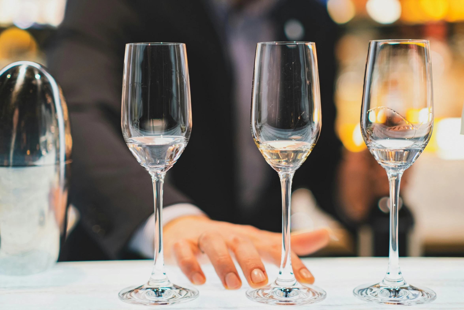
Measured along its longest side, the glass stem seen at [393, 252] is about 9.2 cm.
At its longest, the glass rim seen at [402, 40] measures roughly 4.5 cm.
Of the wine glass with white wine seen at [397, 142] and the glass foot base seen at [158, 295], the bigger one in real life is the wine glass with white wine.
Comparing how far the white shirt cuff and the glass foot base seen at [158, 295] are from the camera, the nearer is the glass foot base.
